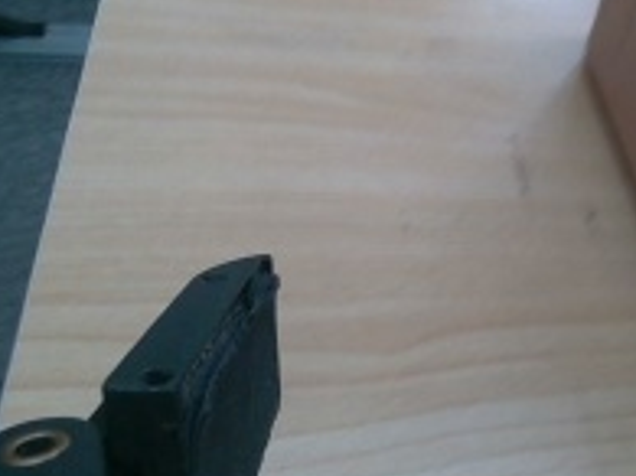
### Please tell me the depth of the point at (x=503, y=236) as seen from the camera. Give it in cm.
~22.2 centimeters

### Does the point at (x=34, y=174) fall at a range of less than 60 centimeters from the camera? True or false?
false

### Estimate depth: the point at (x=17, y=37). Give it in cm.
~130.5 centimeters

### how far away is the point at (x=327, y=187) from the camera in this shot
Give it in cm.
~23.3 centimeters

